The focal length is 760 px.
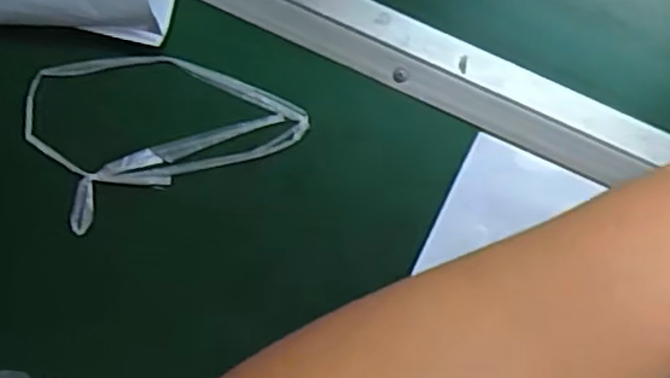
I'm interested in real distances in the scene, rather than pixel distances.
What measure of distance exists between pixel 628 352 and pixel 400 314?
6.9 centimetres

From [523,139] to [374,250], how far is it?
10.8 centimetres

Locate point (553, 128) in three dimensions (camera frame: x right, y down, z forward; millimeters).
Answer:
(123, -34, 424)

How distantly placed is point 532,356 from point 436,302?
3.4 centimetres

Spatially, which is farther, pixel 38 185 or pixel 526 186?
pixel 38 185

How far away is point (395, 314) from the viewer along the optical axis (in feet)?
0.796

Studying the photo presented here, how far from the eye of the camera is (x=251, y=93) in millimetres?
449

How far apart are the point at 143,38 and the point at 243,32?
5.7 centimetres

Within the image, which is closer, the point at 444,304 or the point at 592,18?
the point at 444,304

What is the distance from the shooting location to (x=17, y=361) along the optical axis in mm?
716

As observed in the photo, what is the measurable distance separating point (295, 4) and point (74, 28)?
127 millimetres

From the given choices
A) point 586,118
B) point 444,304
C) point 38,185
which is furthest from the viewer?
point 38,185

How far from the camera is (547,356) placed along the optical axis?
22.2cm

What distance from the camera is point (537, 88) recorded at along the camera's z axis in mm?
430

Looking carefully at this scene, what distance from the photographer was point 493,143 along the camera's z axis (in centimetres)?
43.4

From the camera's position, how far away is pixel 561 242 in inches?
9.10

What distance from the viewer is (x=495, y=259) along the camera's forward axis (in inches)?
9.45

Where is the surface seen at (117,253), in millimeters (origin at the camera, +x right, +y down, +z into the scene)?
(-139, 41, 488)

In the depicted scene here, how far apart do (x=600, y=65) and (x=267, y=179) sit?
206mm

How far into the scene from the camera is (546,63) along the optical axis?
1.470ft

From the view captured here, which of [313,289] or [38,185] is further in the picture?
[38,185]

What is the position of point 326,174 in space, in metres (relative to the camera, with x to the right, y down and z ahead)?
(-0.005, -0.008, 0.453)

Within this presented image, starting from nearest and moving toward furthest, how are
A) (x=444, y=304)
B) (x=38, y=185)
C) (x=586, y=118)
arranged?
(x=444, y=304), (x=586, y=118), (x=38, y=185)
